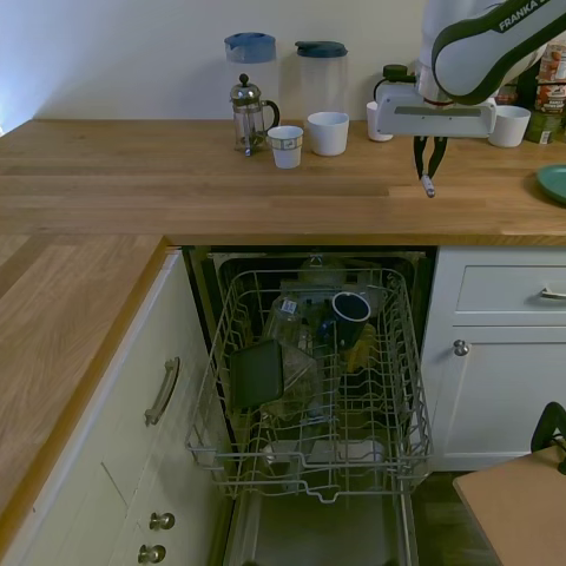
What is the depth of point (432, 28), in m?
0.655
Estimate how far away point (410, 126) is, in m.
0.784
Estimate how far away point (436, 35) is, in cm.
65.5
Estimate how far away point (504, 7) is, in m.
0.513
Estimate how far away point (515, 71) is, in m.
0.598
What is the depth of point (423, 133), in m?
0.793
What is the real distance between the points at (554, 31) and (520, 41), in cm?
3.6
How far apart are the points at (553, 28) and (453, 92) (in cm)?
13.1
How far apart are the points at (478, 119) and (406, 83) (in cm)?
13.5
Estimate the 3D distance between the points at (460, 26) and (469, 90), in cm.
7.3
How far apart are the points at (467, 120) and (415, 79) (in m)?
0.114
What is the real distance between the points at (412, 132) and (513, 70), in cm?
22.5
